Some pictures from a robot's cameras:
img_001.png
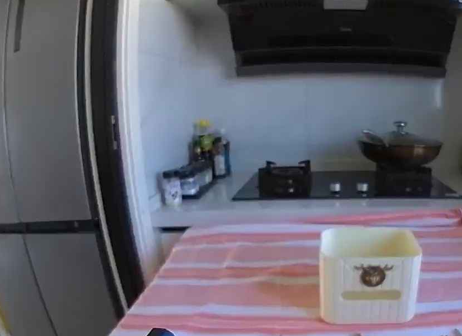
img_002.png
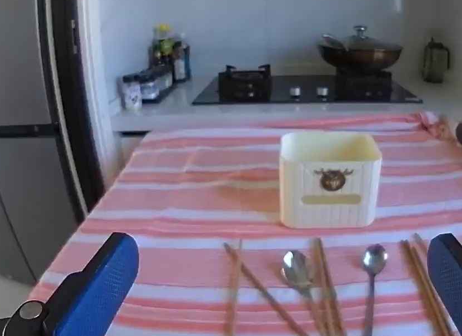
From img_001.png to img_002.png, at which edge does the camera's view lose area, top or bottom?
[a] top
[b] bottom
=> [a]
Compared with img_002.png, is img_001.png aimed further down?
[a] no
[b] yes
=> [a]
